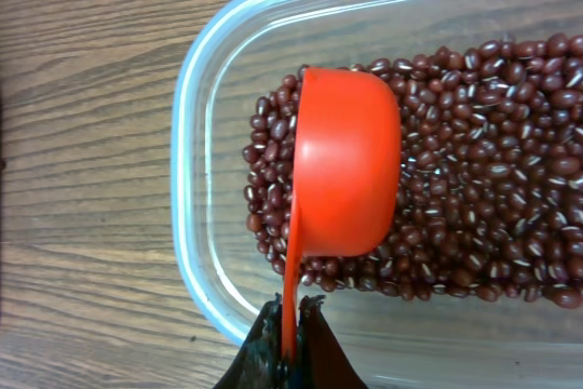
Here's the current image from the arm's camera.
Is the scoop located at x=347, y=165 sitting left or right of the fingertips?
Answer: Right
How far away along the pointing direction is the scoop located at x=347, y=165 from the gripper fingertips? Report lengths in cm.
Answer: 1.4cm
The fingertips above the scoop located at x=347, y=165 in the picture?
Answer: No
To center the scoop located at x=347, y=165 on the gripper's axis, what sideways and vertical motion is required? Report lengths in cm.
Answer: Right 1.2cm, up 4.0cm
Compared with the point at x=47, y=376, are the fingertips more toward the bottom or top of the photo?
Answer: Top
